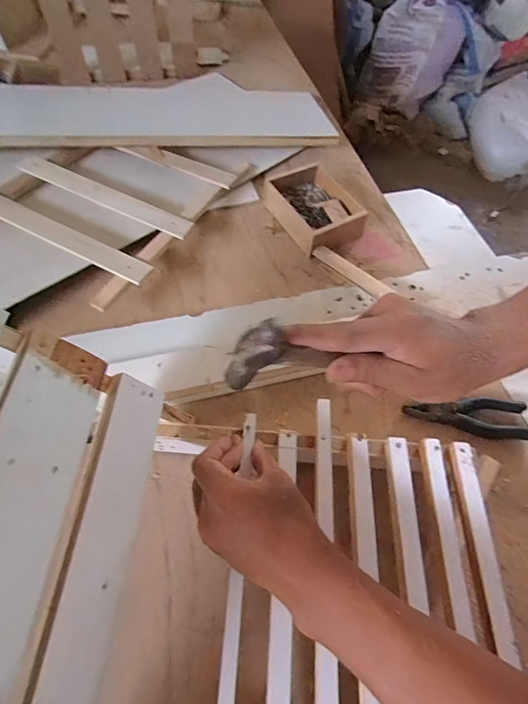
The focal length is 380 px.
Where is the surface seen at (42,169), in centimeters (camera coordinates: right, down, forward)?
(-34.1, -28.1, 58.7)

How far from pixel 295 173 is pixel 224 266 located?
8.44 inches

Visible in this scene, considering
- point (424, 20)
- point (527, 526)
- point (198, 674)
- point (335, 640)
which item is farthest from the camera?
point (424, 20)

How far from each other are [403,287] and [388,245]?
4.20 inches

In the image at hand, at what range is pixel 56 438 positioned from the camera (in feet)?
0.91

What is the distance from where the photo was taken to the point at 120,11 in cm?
75.6

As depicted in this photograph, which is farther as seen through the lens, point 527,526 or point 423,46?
point 423,46

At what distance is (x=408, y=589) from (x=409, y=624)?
2.95 inches

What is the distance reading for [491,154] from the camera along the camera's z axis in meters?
1.85

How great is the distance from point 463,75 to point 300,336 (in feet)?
7.70

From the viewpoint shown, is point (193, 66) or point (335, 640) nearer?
point (335, 640)

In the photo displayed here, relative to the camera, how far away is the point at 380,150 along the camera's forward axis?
6.263ft

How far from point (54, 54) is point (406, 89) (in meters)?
1.74

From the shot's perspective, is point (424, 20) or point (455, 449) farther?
point (424, 20)

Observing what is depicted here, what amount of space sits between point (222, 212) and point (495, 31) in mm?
2125

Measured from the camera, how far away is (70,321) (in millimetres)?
512

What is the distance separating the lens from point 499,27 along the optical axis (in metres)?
1.85

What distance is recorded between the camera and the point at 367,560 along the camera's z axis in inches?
12.96

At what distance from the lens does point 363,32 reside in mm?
1874

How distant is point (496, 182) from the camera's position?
6.115 ft

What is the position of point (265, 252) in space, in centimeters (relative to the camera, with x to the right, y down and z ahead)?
(0.3, -15.7, 60.2)

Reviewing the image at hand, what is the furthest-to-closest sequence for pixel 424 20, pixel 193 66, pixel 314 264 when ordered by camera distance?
pixel 424 20 > pixel 193 66 > pixel 314 264

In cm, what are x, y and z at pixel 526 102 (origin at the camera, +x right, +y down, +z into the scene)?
(129.7, -123.4, 189.0)
